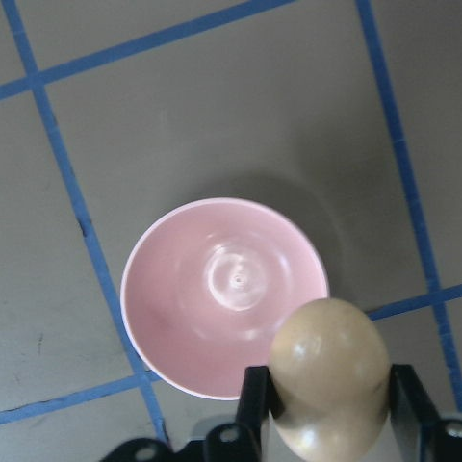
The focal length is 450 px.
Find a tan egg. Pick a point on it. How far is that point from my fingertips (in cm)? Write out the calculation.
Where the fingertips would meet: at (327, 392), depth ~ 16.0 cm
Tan egg: at (330, 365), depth ~ 14.4 cm
Ahead = object depth - fingertip depth = 14.4 - 16.0 = -1.6 cm
Right of the fingertips ~ 0.0 cm
Down from the fingertips ~ -1.5 cm
Total distance = sqrt(ahead**2 + right**2 + down**2) = sqrt((-1.6)**2 + 0.0**2 + (-1.5)**2) = 2.2 cm
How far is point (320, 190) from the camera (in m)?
0.327
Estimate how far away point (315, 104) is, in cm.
31.8
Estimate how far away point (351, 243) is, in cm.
33.2
